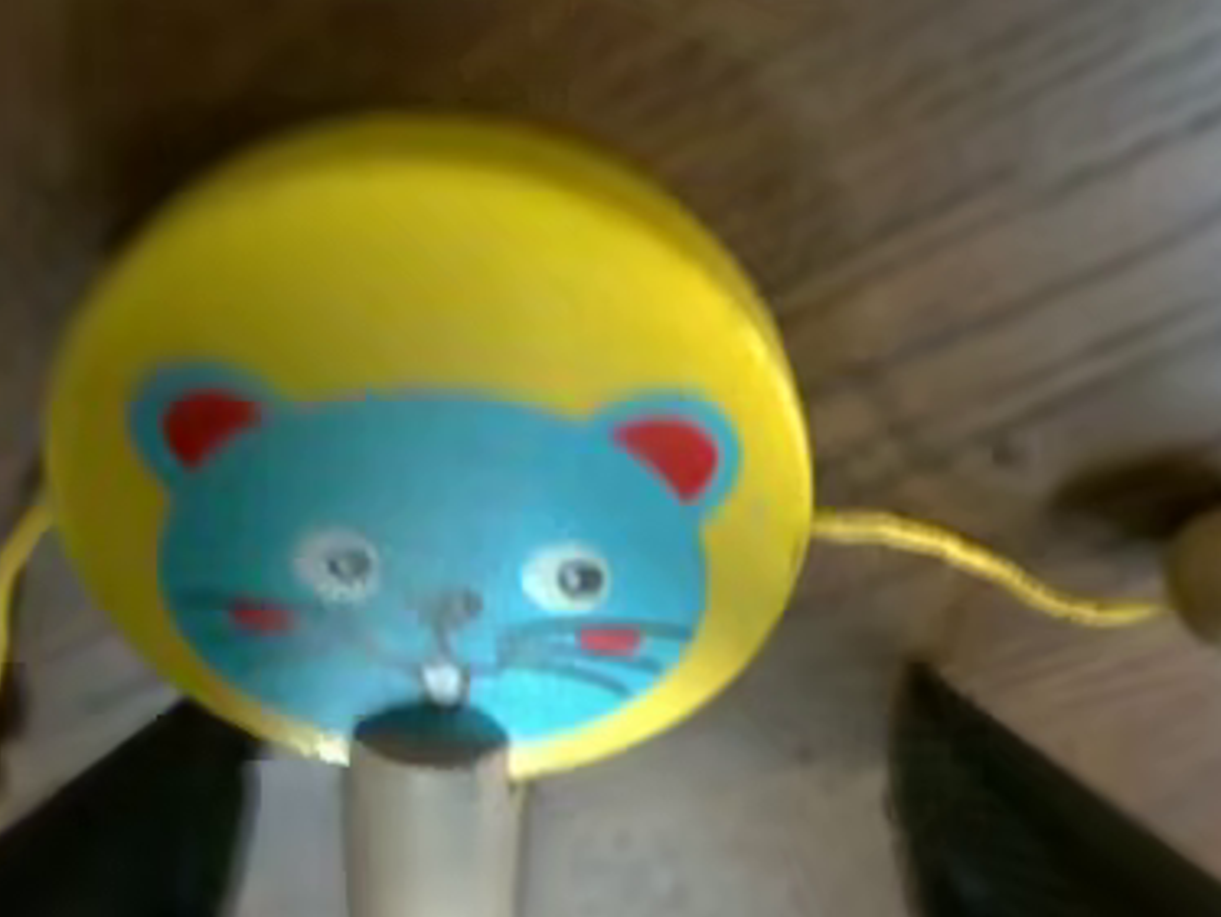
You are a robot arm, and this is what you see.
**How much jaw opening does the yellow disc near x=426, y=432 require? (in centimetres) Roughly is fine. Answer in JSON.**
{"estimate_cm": 5}

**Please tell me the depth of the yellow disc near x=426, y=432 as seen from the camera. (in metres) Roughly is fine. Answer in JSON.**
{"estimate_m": 0.07}

